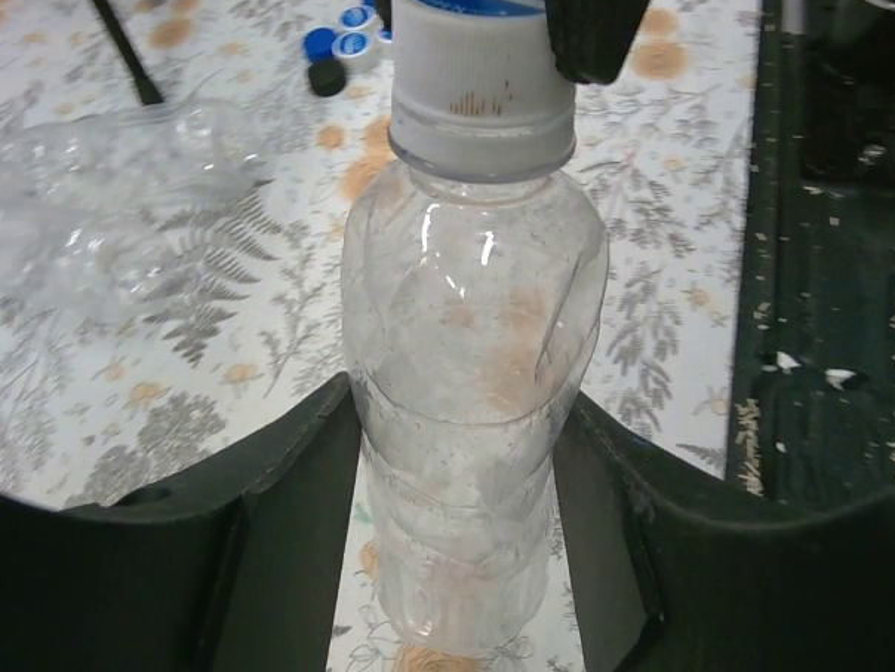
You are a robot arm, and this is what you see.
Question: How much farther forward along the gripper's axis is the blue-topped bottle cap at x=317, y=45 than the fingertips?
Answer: ~14.4 inches

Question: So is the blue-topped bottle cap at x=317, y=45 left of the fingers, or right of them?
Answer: Left

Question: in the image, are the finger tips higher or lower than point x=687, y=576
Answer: Higher

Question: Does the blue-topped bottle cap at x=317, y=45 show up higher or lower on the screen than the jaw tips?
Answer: Higher

